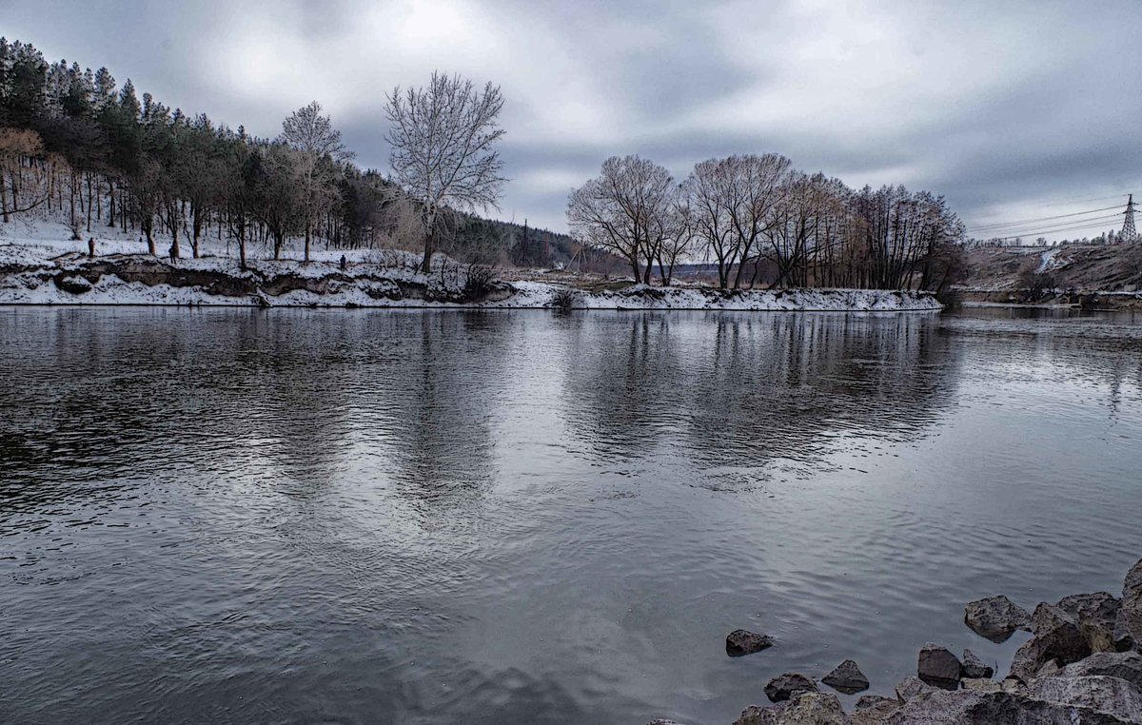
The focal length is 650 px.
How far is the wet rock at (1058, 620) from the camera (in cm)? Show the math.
Opposite edges: (1030, 627), (1077, 623)
True span: about 30.5 cm
Span in pixels = sqrt((1077 - 1030)^2 + (627 - 623)^2) = 47 px
Depth = focal length * true span / span in pixels = 650 * 30.5 / 47 = 421.8 cm
